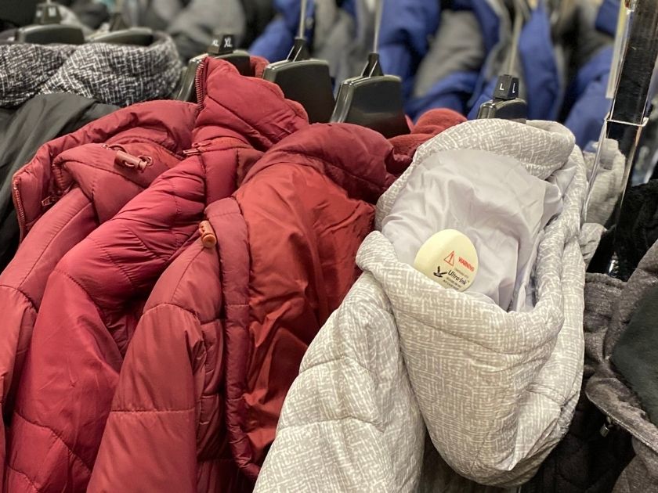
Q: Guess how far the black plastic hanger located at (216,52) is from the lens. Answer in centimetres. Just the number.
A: 126.3
